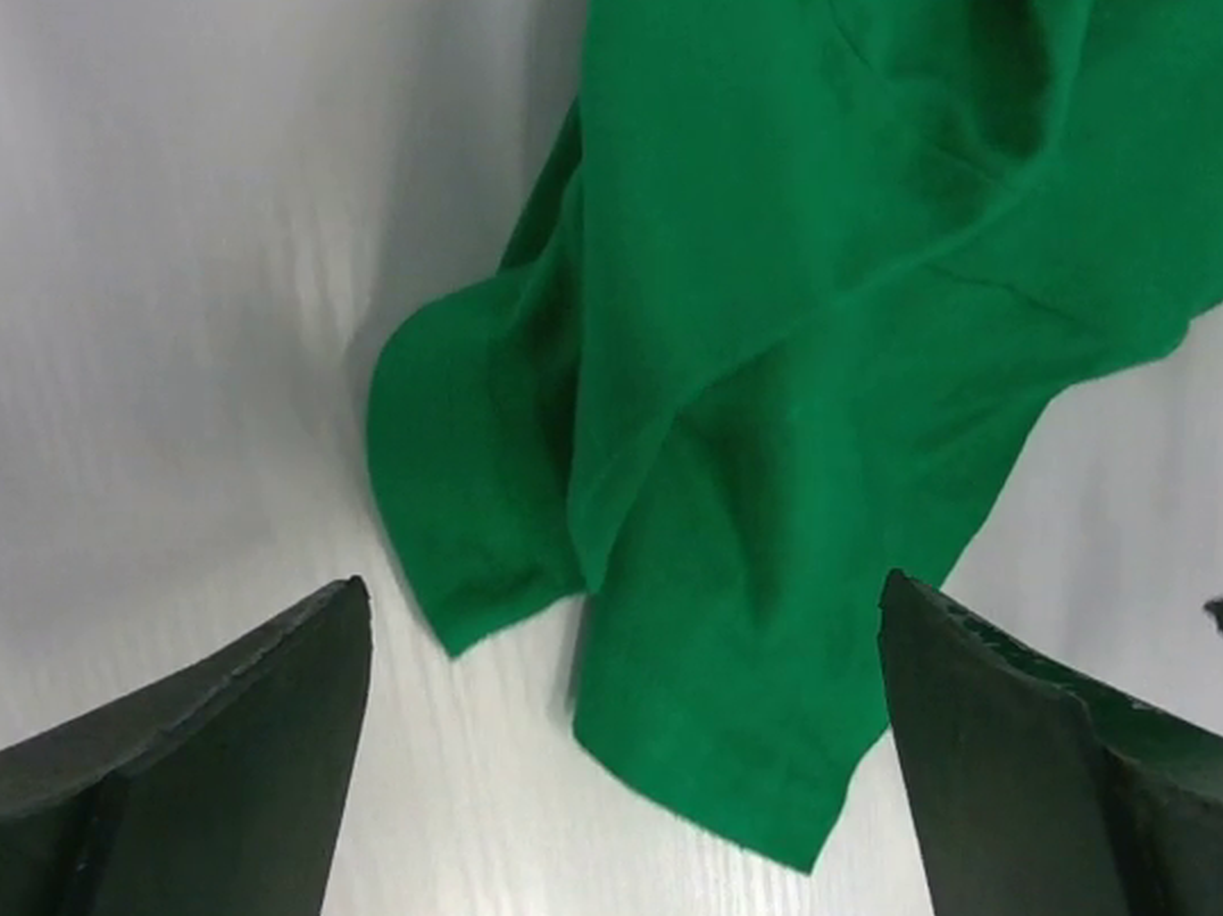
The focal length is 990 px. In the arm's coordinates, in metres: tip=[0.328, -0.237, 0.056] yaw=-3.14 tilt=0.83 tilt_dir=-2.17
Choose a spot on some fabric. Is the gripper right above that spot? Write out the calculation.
Fabric: pixel (946, 151)
Spot straight below the gripper: (518, 539)
Error right in the picture ≈ 0.072 m
Error up in the picture ≈ 0.070 m
Picture right, in the arm's axes = (cos(yaw), sin(yaw)) = (cos(-3.14), sin(-3.14)) = (-1.000, -0.002)
Picture up, in the arm's axes = (-sin(yaw), cos(yaw)) = (0.002, -1.000)
Move = error right × picture right + error up × picture up = 0.072 × (-1.000, -0.002) + 0.070 × (0.002, -1.000) = (-0.072, -0.070) m
Goal = tip + move = (0.328, -0.237) + (-0.072, -0.070) = (0.256, -0.307) m
Distance to move = √((-0.072)² + (-0.070)²) = 0.100 m
Lined up (within 0.02 m)? 0.100 ≥ 0.02, so no
